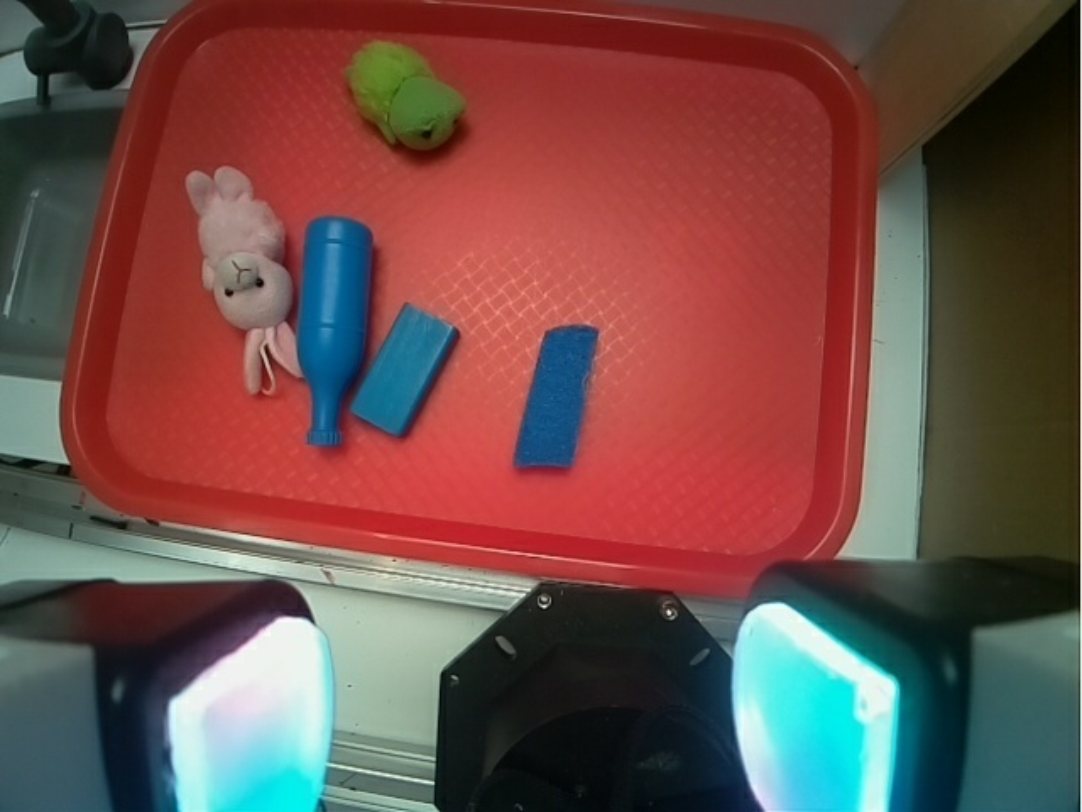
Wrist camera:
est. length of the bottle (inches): 4.5
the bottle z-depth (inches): 10.7
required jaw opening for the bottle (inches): 1.3
